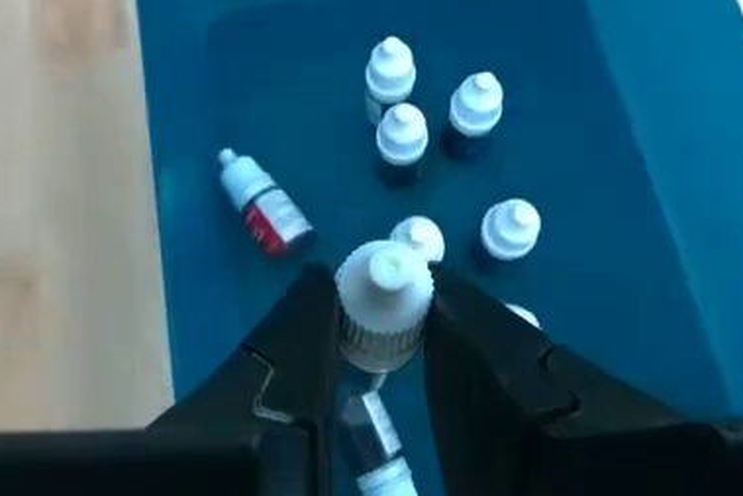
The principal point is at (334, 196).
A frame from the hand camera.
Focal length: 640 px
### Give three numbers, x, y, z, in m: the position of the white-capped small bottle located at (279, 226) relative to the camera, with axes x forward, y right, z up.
0.225, -0.017, -0.012

